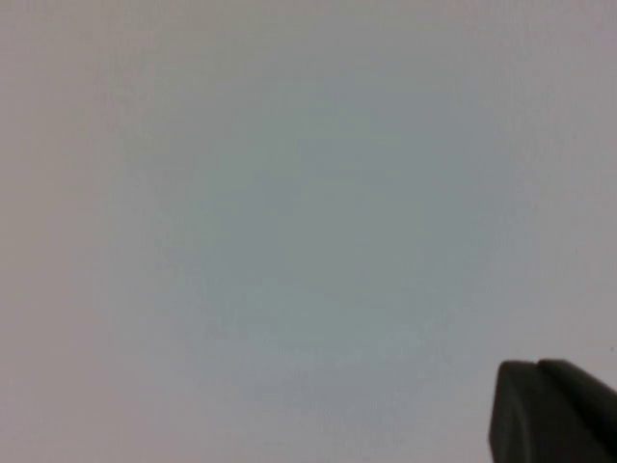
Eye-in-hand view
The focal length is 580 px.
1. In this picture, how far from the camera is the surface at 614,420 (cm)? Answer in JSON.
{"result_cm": 8.8}
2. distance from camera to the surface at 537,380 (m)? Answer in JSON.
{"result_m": 0.102}
